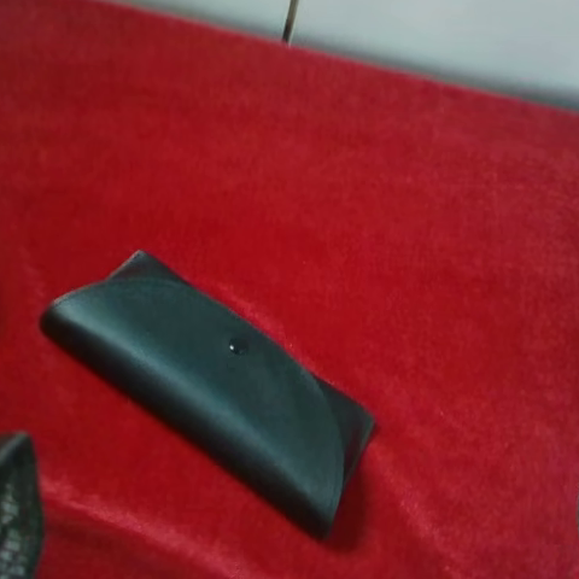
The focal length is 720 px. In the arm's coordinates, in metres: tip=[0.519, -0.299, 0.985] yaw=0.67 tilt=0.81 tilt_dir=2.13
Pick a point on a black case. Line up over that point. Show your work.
Black case: at (215, 386)
Going straight down, the gripper lands at: (233, 572)
Error right in the picture ≈ -0.012 m
Error up in the picture ≈ 0.083 m
Picture right, in the arm's axes = (cos(yaw), sin(yaw)) = (cos(0.67), sin(0.67)) = (0.784, 0.621)
Picture up, in the arm's axes = (-sin(yaw), cos(yaw)) = (-0.621, 0.784)
Move = error right × picture right + error up × picture up = -0.012 × (0.784, 0.621) + 0.083 × (-0.621, 0.784) = (-0.061, 0.058) m
New position = tip + move = (0.519, -0.299) + (-0.061, 0.058) = (0.458, -0.241) m
Length of the move = √((-0.061)² + 0.058²) = 0.084 m
Lined up before the move (within 0.02 m)? 0.084 ≥ 0.02, so no
